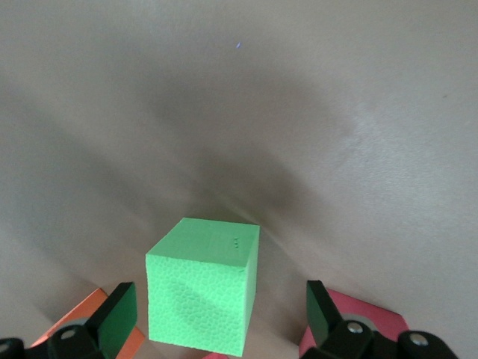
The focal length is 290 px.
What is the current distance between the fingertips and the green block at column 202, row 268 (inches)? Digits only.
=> 0.6
